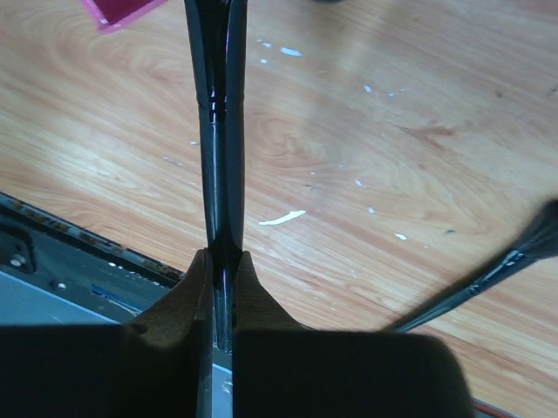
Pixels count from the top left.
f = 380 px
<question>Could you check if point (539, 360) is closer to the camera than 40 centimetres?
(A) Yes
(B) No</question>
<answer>(A)</answer>
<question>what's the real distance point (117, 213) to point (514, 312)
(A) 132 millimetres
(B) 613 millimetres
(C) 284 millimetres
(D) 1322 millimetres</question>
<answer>(C)</answer>
